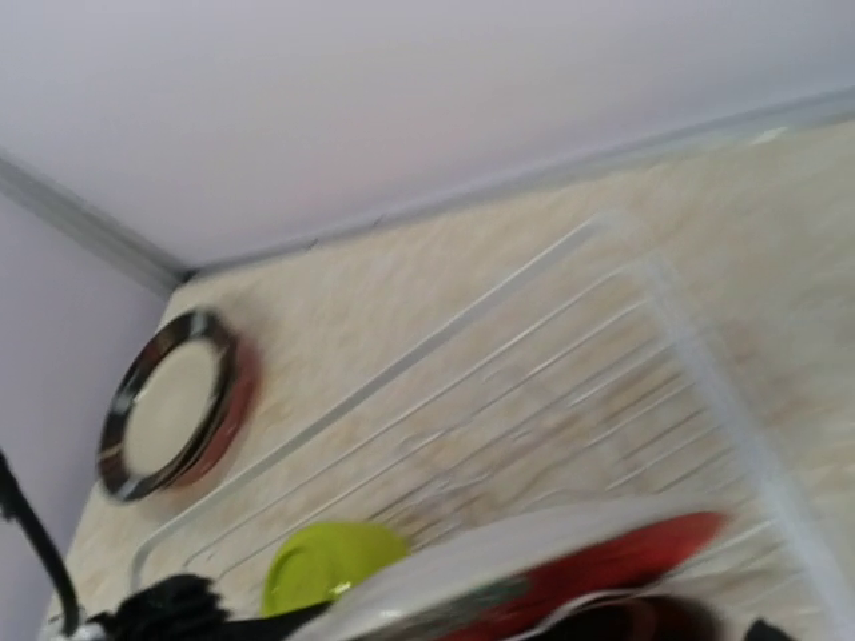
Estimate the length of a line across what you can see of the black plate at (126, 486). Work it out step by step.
Real size ≈ 21.4 cm
Opposite edges: (112, 497), (219, 319)
Size in the image = √((219 - 112)² + (497 - 319)²) = 208 px
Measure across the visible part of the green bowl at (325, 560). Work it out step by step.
Real size ≈ 8.9 cm
Opposite edges: (262, 599), (379, 526)
Size in the image = √((379 - 262)² + (599 - 526)²) = 138 px
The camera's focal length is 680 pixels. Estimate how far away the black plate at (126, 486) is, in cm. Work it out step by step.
Depth = focal length × real size / size in the image = 680 × 21.4 / 208 = 70.0 cm
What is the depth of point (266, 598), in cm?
40.9
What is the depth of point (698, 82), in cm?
46.0
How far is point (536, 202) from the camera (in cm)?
54.6
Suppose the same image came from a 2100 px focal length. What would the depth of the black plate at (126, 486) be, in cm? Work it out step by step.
Depth = focal length × real size / size in the image = 2100 × 21.4 / 208 = 216.1 cm
